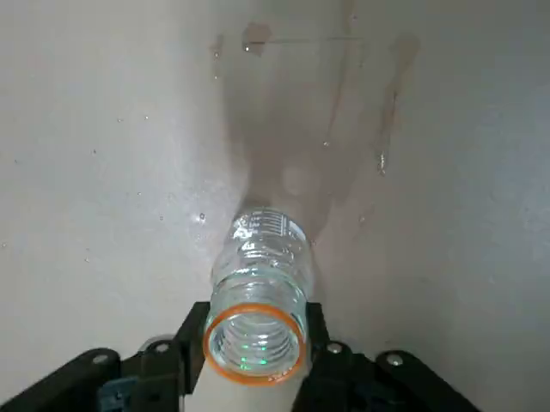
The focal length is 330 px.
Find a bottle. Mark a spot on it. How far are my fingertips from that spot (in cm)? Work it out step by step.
Where the fingertips would meet: pixel (258, 318), depth ≈ 15.6 cm
Bottle: pixel (254, 339), depth ≈ 14.5 cm
Forward = object depth − fingertip depth = 14.5 − 15.6 = -1.1 cm
Right of the fingertips ≈ -0.1 cm
Down from the fingertips ≈ 0.6 cm
Distance = √(forward² + right² + down²) = √((-1.1)² + (-0.1)² + 0.6²) = 1.3 cm
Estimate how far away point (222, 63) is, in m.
0.186
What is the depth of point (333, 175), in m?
0.208
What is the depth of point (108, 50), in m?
0.185
